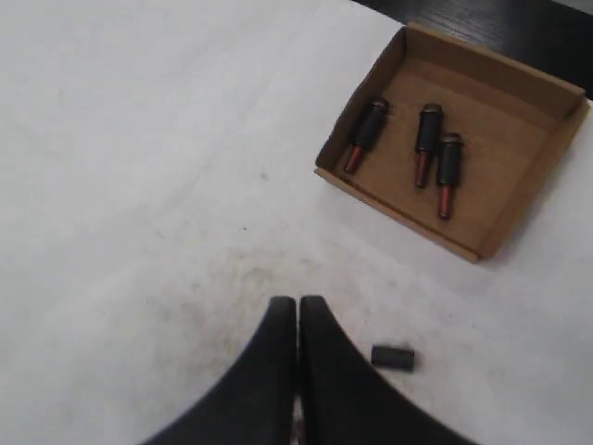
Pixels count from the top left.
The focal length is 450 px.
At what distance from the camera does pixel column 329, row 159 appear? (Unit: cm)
40.2 cm
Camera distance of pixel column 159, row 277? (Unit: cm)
44.9 cm
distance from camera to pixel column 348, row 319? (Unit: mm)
392 mm
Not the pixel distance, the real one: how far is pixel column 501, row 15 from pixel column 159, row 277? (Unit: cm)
40.1 cm
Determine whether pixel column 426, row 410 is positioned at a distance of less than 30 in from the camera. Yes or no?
Yes
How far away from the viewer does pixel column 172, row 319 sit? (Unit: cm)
43.7 cm
